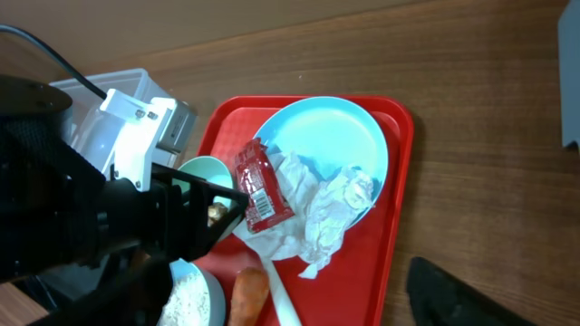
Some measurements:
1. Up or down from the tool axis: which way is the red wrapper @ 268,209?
Down.
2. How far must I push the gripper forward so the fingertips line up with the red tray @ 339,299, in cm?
14.3 cm.
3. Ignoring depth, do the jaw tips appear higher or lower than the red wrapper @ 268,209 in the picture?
Lower.
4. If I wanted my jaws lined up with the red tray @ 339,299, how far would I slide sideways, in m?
0.053 m right.
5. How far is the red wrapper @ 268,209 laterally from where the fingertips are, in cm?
2.2 cm left.
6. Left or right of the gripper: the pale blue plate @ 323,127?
Right.
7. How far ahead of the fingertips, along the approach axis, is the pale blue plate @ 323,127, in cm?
29.3 cm.
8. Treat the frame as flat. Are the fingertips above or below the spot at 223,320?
Above.
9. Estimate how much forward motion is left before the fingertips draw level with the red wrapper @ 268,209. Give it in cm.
20.6 cm.
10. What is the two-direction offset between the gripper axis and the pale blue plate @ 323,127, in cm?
4.4 cm right, 4.5 cm down.
